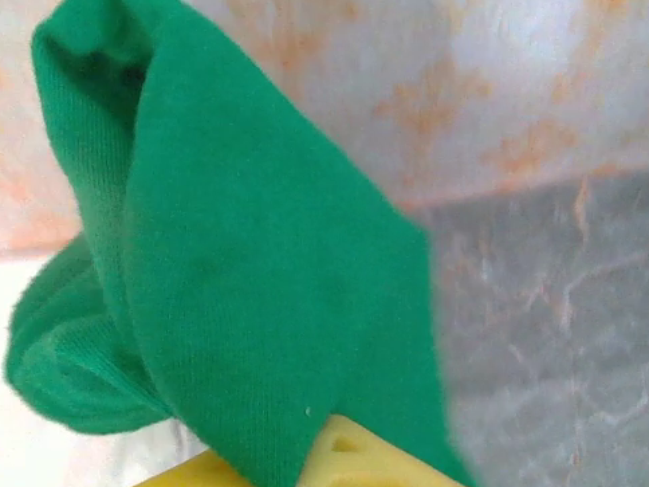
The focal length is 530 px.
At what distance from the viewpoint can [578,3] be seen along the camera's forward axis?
9.14 inches

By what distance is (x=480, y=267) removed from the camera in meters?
0.33

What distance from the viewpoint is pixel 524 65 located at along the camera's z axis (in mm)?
259

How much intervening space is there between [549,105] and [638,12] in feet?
0.19

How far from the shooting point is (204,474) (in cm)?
7.3

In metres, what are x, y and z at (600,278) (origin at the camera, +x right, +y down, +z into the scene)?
(0.166, 0.021, 0.333)

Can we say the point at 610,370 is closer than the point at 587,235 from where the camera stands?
Yes

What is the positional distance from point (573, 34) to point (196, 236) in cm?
23.2

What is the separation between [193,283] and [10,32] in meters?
0.16

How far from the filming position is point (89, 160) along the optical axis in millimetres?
85

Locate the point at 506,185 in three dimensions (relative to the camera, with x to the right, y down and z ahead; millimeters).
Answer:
(117, -37, 355)

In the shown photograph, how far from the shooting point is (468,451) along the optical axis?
288 millimetres

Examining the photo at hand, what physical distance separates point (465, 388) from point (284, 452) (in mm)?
248

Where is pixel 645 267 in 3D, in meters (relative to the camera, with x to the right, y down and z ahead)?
(0.194, 0.015, 0.337)

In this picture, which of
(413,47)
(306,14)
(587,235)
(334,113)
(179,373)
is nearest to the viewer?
(179,373)

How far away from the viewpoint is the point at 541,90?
27.9cm

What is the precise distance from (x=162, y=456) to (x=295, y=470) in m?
0.22

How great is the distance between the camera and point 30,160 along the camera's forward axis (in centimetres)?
23.8

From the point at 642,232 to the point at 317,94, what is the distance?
236 millimetres

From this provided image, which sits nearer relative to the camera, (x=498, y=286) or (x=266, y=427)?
(x=266, y=427)

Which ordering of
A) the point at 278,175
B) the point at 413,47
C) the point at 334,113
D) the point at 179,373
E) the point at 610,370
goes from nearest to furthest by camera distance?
the point at 179,373
the point at 278,175
the point at 413,47
the point at 334,113
the point at 610,370

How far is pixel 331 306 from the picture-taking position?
3.81 inches

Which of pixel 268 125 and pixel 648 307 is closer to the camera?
pixel 268 125
